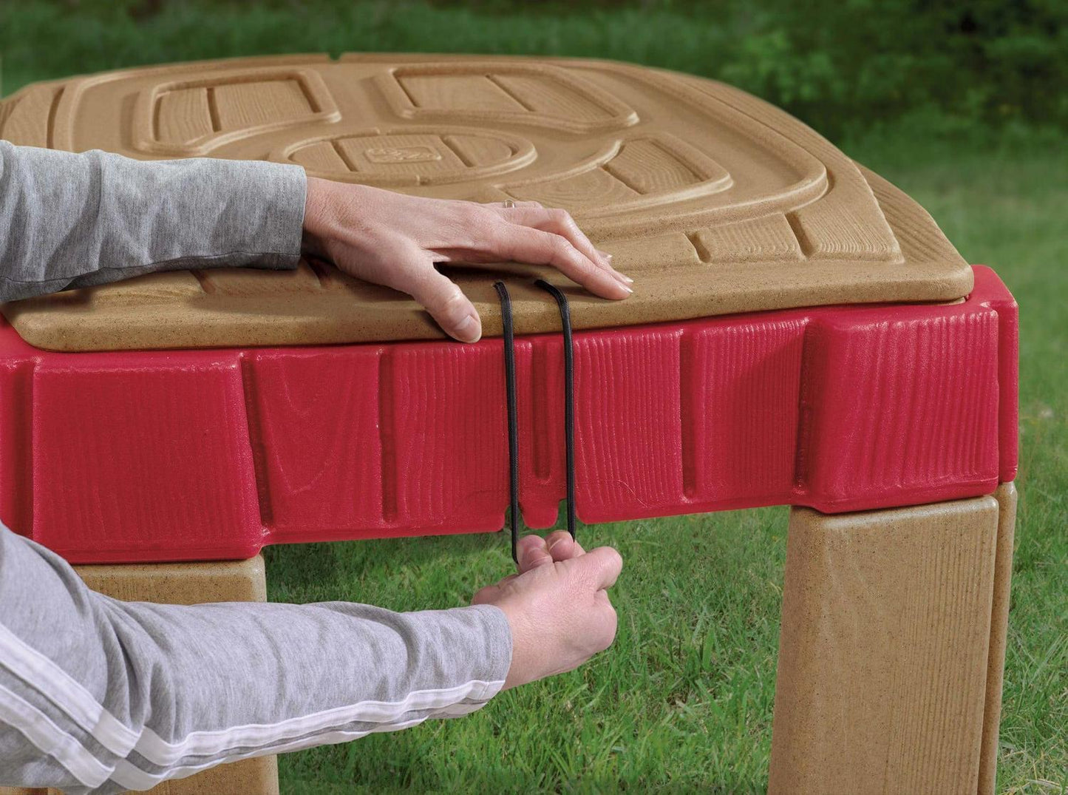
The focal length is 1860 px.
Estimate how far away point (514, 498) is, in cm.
99.4
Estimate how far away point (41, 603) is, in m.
0.792
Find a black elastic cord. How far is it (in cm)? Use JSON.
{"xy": [511, 412], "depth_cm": 97.3}
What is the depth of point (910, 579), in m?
1.036
